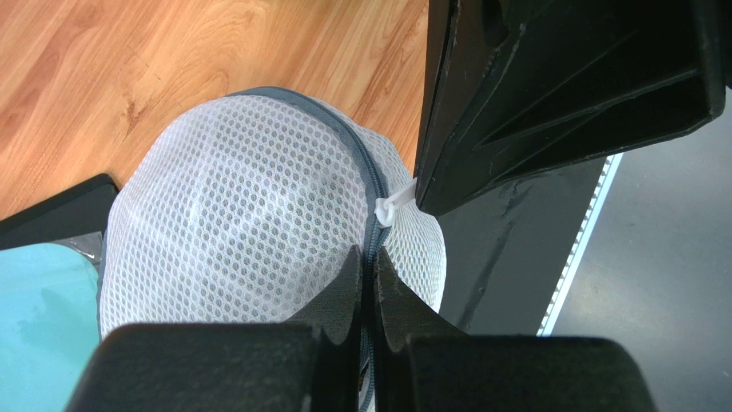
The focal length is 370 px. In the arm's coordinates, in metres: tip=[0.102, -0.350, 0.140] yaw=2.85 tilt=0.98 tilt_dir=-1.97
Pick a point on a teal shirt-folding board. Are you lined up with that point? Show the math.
Teal shirt-folding board: pixel (49, 328)
Spot straight below the gripper: (343, 250)
Gap right in the picture: about -0.188 m
Gap up in the picture: about -0.051 m
Picture right, in the arm's axes = (cos(yaw), sin(yaw)) = (cos(2.85), sin(2.85)) = (-0.958, 0.287)
Picture up, in the arm's axes = (-sin(yaw), cos(yaw)) = (-0.287, -0.958)
Move = gap right * picture right + gap up * picture up = -0.188 * (-0.958, 0.287) + (-0.051) * (-0.287, -0.958) = (0.195, -0.005) m
Target = tip + move = (0.102, -0.350) + (0.195, -0.005) = (0.297, -0.355) m
Length of the move = sqrt(0.195^2 + (-0.005)^2) = 0.195 m
Lined up (within 0.02 m)? 0.195 >= 0.02, so no
